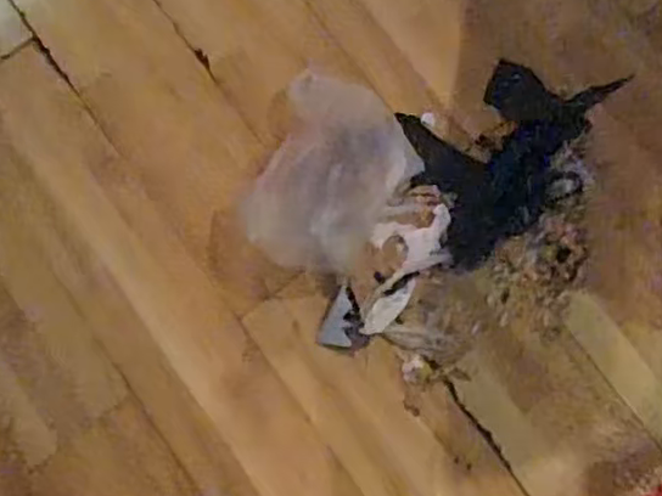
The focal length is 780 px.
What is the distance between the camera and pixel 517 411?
120.7 centimetres

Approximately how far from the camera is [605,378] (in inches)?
47.31

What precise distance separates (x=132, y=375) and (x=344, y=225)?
1.486ft

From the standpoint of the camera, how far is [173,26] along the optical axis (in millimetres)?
1350

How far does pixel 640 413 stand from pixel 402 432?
372 millimetres

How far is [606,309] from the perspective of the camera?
4.038 ft

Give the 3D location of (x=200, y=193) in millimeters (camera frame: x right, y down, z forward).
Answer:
(-220, -92, 1318)

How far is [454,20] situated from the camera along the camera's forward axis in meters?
1.304

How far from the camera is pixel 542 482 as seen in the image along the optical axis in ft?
3.878

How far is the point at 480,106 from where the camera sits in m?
1.268

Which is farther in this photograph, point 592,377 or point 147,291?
point 147,291

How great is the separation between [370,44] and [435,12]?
0.402ft

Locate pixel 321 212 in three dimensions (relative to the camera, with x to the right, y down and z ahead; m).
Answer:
(-0.014, -0.056, 1.218)

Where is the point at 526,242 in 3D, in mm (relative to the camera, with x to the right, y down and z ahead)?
(308, -9, 1219)

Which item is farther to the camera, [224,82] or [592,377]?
[224,82]

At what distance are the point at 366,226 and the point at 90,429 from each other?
58.3 cm

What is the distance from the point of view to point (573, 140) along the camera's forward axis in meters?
1.250

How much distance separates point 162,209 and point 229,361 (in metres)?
0.283

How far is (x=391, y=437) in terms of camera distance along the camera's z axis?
1211mm

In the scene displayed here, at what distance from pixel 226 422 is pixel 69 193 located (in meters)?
0.482
